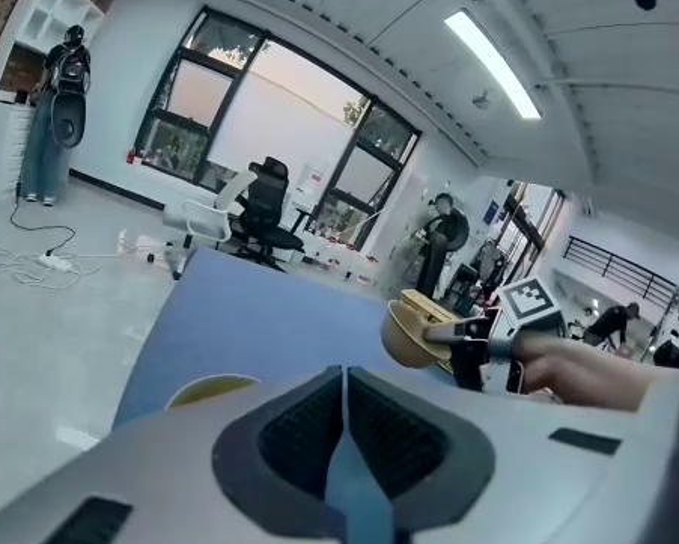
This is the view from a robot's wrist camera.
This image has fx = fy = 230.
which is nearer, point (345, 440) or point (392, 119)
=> Point (345, 440).
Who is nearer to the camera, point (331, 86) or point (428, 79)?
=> Point (428, 79).
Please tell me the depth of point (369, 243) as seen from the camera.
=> 3.50 meters.
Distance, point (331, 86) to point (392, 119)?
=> 1.03 meters.
